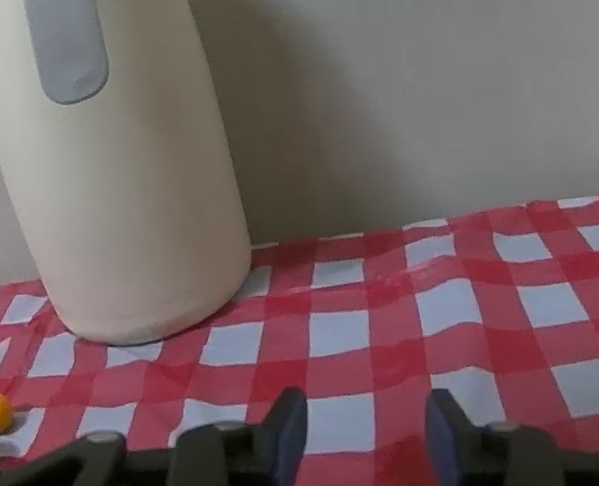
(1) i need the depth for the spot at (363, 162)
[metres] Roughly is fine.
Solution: 0.40 m.
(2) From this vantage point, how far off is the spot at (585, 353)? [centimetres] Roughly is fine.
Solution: 24 cm.
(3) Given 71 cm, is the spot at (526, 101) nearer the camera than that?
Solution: Yes.
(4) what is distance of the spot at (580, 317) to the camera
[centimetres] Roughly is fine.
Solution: 26 cm.
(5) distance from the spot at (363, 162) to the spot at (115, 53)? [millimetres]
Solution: 206 mm.
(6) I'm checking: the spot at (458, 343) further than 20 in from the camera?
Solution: No.
